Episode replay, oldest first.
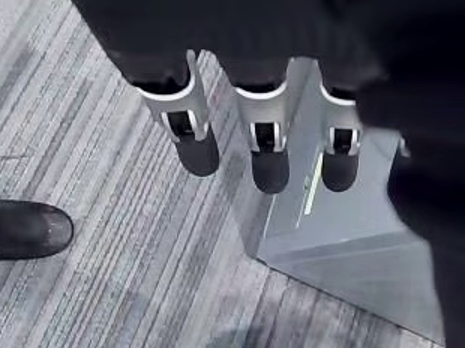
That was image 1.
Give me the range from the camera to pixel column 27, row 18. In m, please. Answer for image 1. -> ~0.672 meters.
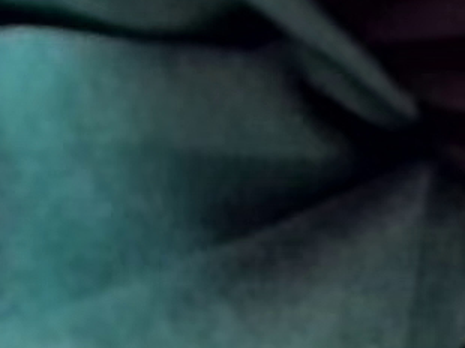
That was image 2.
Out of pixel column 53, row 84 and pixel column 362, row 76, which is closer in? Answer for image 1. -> Pixel column 362, row 76.
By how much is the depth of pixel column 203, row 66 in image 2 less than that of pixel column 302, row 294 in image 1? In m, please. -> 0.673 meters.
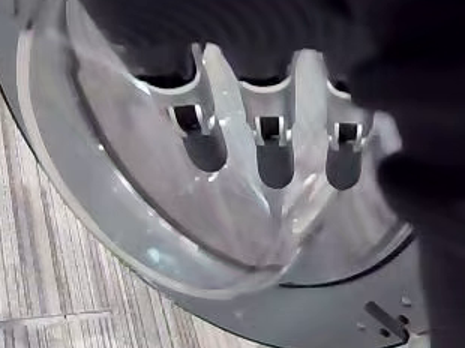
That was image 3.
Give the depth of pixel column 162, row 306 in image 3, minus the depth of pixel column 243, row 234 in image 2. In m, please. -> 0.627 meters.
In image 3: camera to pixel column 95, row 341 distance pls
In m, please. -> ~0.625 meters.
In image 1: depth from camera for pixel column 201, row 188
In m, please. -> ~0.712 meters.
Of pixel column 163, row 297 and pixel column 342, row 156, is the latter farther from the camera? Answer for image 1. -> No.
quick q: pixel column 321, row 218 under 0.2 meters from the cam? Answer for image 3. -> No.
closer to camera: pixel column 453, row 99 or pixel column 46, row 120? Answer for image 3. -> Pixel column 453, row 99.
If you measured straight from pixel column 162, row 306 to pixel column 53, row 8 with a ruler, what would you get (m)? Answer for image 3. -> ~0.460 meters.
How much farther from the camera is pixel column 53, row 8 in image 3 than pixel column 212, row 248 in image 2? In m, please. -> 0.287 meters.
